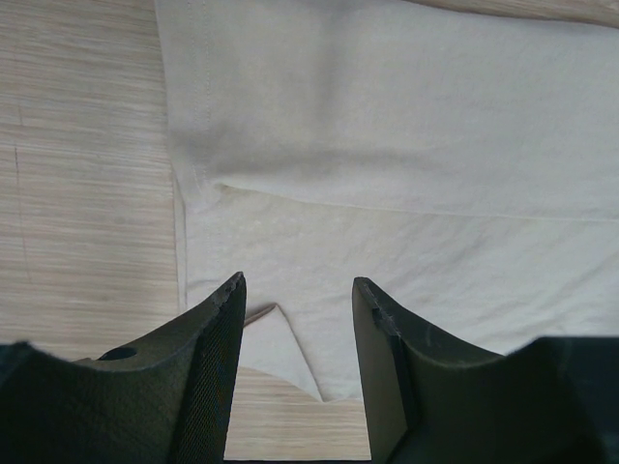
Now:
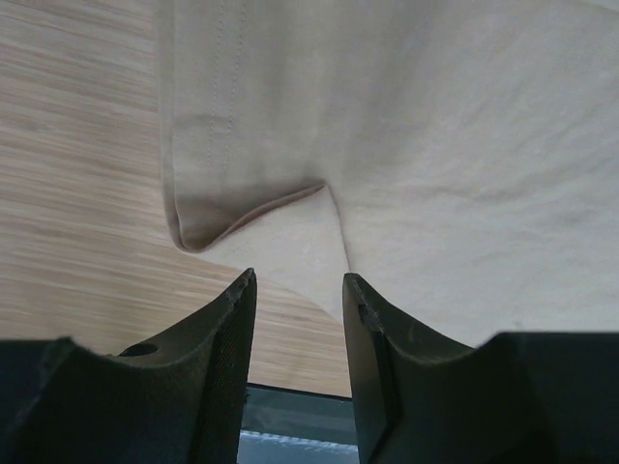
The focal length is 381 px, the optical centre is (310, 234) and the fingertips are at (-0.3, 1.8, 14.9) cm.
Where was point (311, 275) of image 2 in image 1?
[279, 361]
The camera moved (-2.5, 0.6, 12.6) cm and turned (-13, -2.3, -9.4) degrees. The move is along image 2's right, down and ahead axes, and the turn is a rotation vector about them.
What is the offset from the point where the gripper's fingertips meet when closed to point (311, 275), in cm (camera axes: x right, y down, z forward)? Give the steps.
In image 1: (279, 361)
Lens distortion: small
Without the rotation = (279, 361) rotated by (13, 2.3, 9.4) degrees = (283, 265)
Parallax in x = 283 - 311 = -28 px
Pixels from centre = 283 - 310 = -27 px
Depth = (focal length × move right - pixels from centre × move ahead) / parallax = (381 × (-2.5) - (-27) × 12.6) / (-28) = (-952.5 - (-340.2)) / (-28) = -612.3 / (-28) = 21.9 cm
Right of the camera = (x - centre x) × depth / focal length = (311 - 310) × 21.9 / 381 = 0.1 cm
Down from the camera = (y - centre y) × depth / focal length = (275 - 234) × 21.9 / 381 = 2.4 cm
From the fingertips = (right, down, depth) - fingertips = (0.1, 2.4, 21.9) - (-0.3, 1.8, 14.9) = (0.4, 0.6, 7.0) cm
Would closing now pinch that exact spot? no
